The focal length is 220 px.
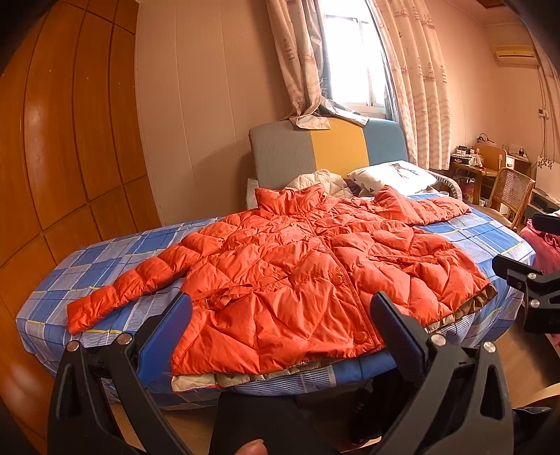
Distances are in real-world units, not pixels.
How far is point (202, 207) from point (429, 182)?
5.631ft

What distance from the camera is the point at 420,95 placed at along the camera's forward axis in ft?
3.903

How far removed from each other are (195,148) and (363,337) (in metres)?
1.739

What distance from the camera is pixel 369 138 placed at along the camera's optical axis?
4.278ft

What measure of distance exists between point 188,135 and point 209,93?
15.06 inches

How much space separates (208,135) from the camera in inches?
59.91

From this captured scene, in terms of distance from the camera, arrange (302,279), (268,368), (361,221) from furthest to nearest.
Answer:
(361,221) > (302,279) > (268,368)

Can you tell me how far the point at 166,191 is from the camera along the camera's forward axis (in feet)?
5.526

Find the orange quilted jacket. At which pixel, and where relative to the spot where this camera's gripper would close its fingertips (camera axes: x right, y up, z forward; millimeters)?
(315, 266), offset (60, -17, 220)

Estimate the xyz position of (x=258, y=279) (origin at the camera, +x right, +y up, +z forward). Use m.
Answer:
(-0.034, -0.075, 0.356)

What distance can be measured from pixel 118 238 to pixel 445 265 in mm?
1055

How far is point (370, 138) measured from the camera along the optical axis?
1303 mm

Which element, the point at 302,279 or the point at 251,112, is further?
the point at 251,112

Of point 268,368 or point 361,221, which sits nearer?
point 268,368

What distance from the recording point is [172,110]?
4.569ft

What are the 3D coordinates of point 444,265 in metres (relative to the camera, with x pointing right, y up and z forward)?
(0.279, -0.051, 0.285)

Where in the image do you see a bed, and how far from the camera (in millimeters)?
[105, 252], 622 millimeters

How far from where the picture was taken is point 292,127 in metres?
1.279

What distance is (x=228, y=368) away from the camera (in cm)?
21.8
